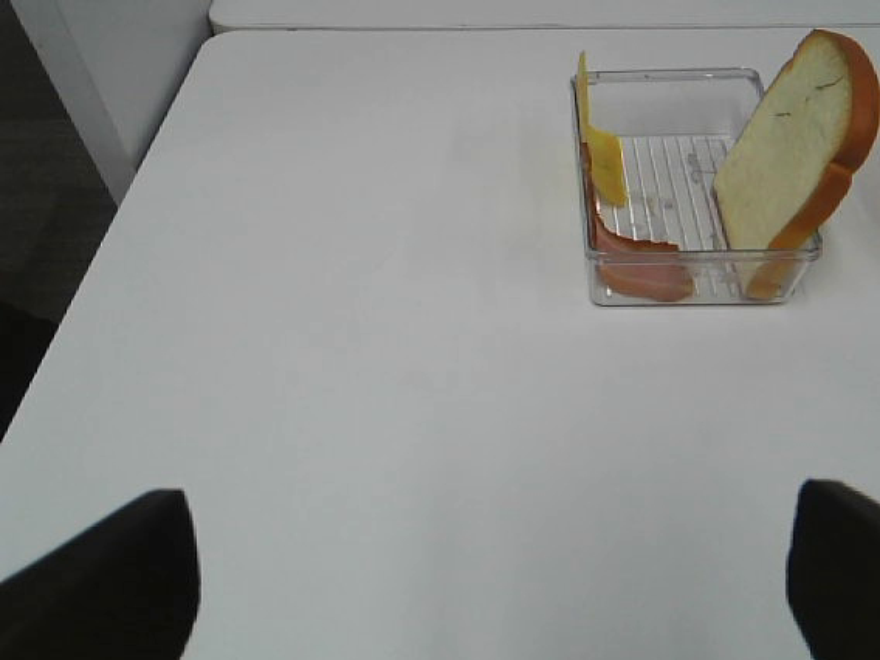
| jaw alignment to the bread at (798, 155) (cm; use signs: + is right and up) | [17.6, 1.5] |
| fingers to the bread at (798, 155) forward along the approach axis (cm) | 33.4 |
